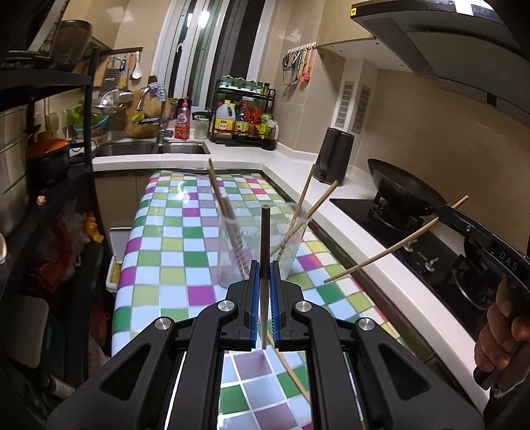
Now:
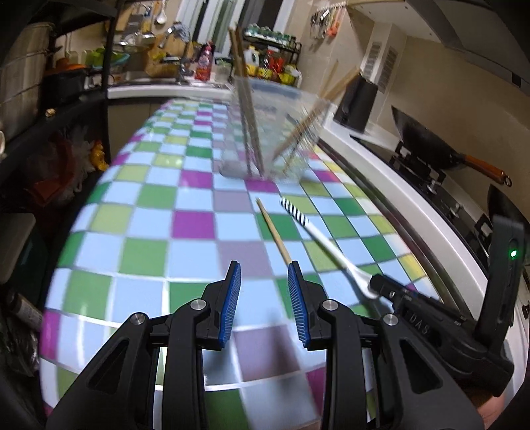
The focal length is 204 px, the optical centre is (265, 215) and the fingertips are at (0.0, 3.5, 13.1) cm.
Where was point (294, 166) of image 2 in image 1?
[282, 260]
